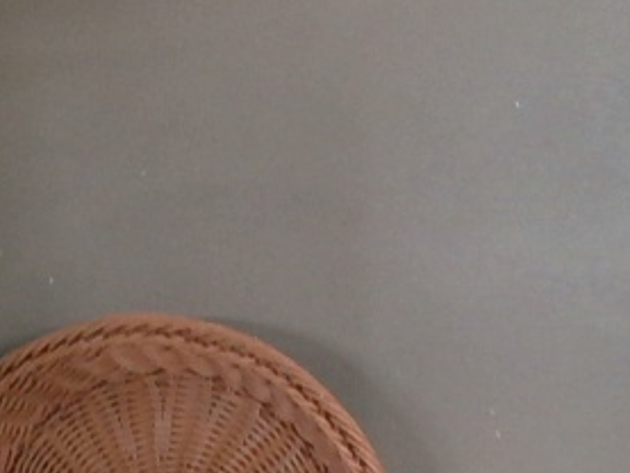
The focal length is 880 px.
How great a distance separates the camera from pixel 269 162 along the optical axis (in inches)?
21.32

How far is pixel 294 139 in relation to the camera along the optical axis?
1.774ft

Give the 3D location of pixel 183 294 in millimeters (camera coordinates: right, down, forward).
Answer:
(-81, 36, 544)

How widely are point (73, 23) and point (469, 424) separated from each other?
1.114ft

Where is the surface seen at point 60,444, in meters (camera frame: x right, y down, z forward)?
(-0.158, 0.129, 0.534)

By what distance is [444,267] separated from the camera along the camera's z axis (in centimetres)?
53.3

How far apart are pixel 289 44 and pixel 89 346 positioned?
212 mm

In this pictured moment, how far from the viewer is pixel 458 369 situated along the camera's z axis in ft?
1.74

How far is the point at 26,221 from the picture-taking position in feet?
1.81

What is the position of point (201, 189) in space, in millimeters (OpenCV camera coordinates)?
(-69, -27, 544)

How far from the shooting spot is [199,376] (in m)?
0.52

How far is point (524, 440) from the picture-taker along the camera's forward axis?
0.53m

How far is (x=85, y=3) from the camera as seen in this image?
1.809ft

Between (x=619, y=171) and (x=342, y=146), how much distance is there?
0.16 m

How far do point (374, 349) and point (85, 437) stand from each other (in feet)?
0.61

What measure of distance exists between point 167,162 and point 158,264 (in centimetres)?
6.2

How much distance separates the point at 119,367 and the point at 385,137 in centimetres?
20.8

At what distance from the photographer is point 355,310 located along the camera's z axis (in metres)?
0.54
